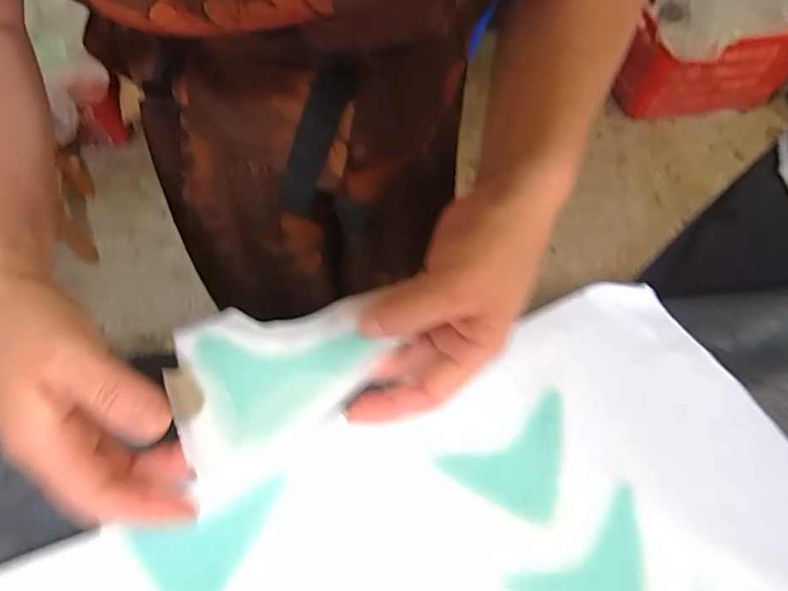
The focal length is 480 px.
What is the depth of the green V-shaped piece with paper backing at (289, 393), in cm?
26.6
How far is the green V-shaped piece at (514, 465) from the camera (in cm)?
36.2
